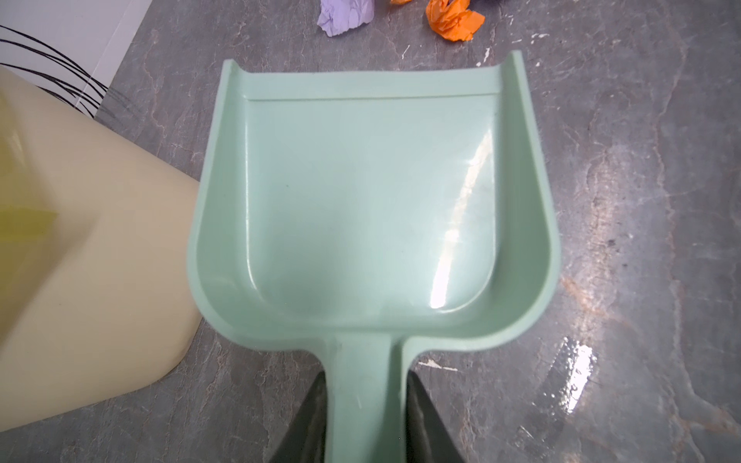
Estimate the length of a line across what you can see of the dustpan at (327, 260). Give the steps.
Real size: about 13.5 cm
Opposite edges: (187, 265), (560, 253)
Apparent size = sqrt((560 - 187)^2 + (265 - 253)^2) = 373 px
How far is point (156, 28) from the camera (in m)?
0.394
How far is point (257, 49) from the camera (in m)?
0.314
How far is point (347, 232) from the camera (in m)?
0.126
